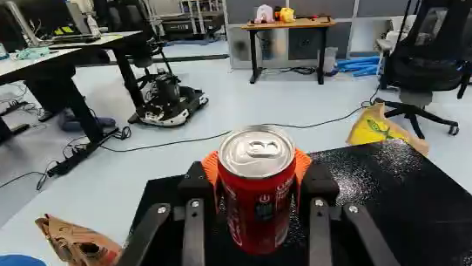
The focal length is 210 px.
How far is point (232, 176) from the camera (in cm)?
13.9
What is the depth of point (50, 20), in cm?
152.4
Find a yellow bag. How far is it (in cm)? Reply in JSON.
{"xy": [372, 126], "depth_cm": 142.6}
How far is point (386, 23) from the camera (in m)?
2.70
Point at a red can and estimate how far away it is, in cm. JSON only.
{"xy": [256, 154], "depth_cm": 15.0}
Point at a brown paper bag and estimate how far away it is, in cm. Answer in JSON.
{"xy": [91, 255], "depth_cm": 72.0}
